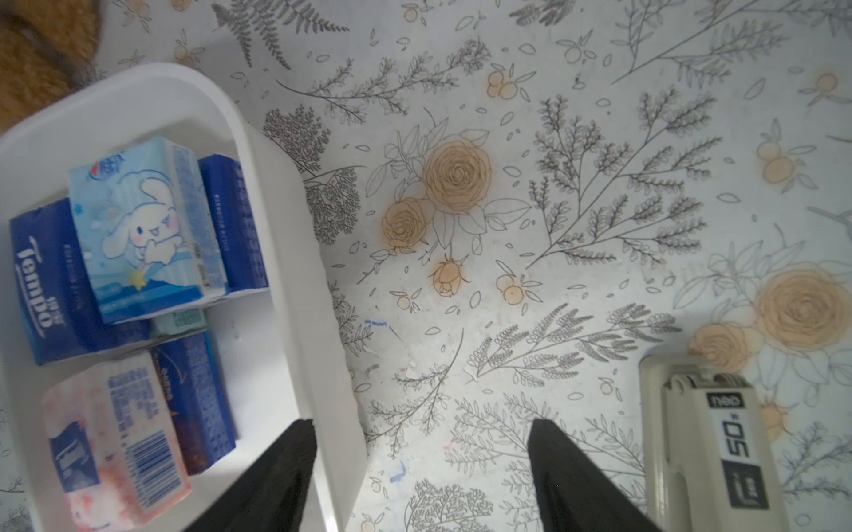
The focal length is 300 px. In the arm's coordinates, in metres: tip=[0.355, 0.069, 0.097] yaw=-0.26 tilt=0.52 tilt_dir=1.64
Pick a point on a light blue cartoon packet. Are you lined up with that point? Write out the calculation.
Light blue cartoon packet: at (146, 237)
Where the gripper would land: (449, 362)
Offset right in the picture ≈ -0.129 m
Offset up in the picture ≈ 0.063 m
Picture right, in the arm's axes = (cos(yaw), sin(yaw)) = (cos(-0.26), sin(-0.26)) = (0.966, -0.257)
Picture up, in the arm's axes = (-sin(yaw), cos(yaw)) = (0.257, 0.966)
Move = offset right × picture right + offset up × picture up = -0.129 × (0.966, -0.257) + 0.063 × (0.257, 0.966) = (-0.108, 0.094) m
New position = tip + move = (0.355, 0.069) + (-0.108, 0.094) = (0.247, 0.163) m
Distance to move = √((-0.108)² + 0.094²) = 0.143 m
Lined up (within 0.02 m)? 0.143 ≥ 0.02, so no
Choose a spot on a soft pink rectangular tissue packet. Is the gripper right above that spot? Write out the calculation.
Soft pink rectangular tissue packet: at (108, 420)
Where the gripper would land: (449, 362)
Offset right in the picture ≈ -0.152 m
Offset up in the picture ≈ -0.016 m
Picture right, in the arm's axes = (cos(yaw), sin(yaw)) = (cos(-0.26), sin(-0.26)) = (0.966, -0.257)
Picture up, in the arm's axes = (-sin(yaw), cos(yaw)) = (0.257, 0.966)
Move = offset right × picture right + offset up × picture up = -0.152 × (0.966, -0.257) + (-0.016) × (0.257, 0.966) = (-0.151, 0.024) m
New position = tip + move = (0.355, 0.069) + (-0.151, 0.024) = (0.204, 0.093) m
Distance to move = √((-0.151)² + 0.024²) = 0.153 m
Lined up (within 0.02 m)? 0.153 ≥ 0.02, so no
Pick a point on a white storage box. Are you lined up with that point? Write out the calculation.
White storage box: at (96, 126)
Where the gripper would land: (449, 362)
Offset right in the picture ≈ -0.164 m
Offset up in the picture ≈ 0.114 m
Picture right, in the arm's axes = (cos(yaw), sin(yaw)) = (cos(-0.26), sin(-0.26)) = (0.966, -0.257)
Picture up, in the arm's axes = (-sin(yaw), cos(yaw)) = (0.257, 0.966)
Move = offset right × picture right + offset up × picture up = -0.164 × (0.966, -0.257) + 0.114 × (0.257, 0.966) = (-0.129, 0.152) m
New position = tip + move = (0.355, 0.069) + (-0.129, 0.152) = (0.226, 0.221) m
Distance to move = √((-0.129)² + 0.152²) = 0.199 m
Lined up (within 0.02 m)? 0.199 ≥ 0.02, so no
